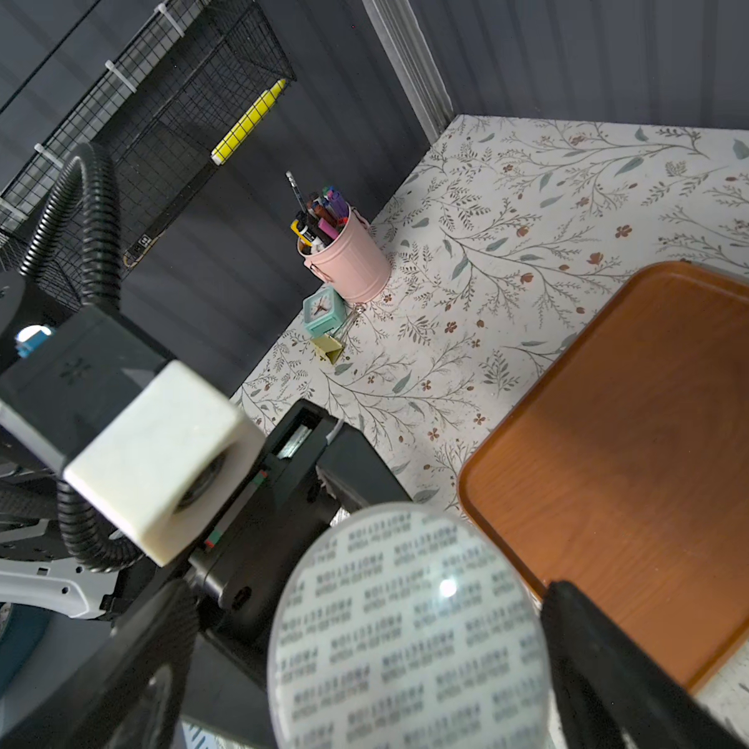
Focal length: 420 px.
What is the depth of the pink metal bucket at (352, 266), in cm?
62.7
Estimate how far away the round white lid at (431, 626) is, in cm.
8.0
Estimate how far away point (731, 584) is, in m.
0.29
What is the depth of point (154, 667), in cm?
7.9
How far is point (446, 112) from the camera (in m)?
0.76
